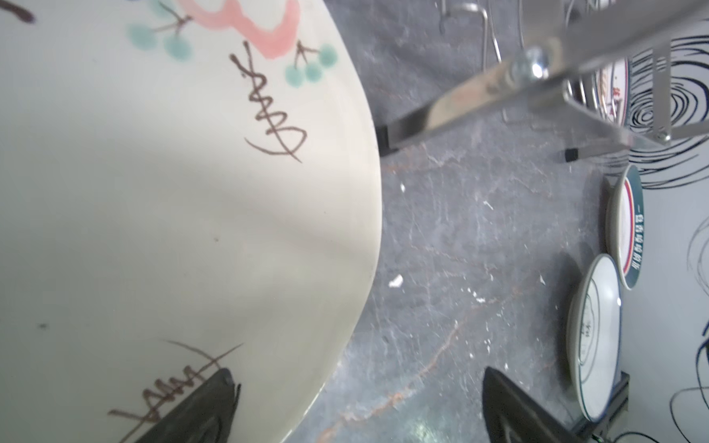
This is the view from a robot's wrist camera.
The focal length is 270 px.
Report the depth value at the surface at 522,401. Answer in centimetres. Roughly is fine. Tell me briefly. In this image, the depth of the surface at 522,401 is roughly 7 cm.
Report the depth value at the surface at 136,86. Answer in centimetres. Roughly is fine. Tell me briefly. In this image, the depth of the surface at 136,86 is roughly 9 cm.
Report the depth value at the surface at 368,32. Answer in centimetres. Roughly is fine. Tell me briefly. In this image, the depth of the surface at 368,32 is roughly 15 cm.
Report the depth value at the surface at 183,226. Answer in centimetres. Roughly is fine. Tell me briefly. In this image, the depth of the surface at 183,226 is roughly 10 cm.
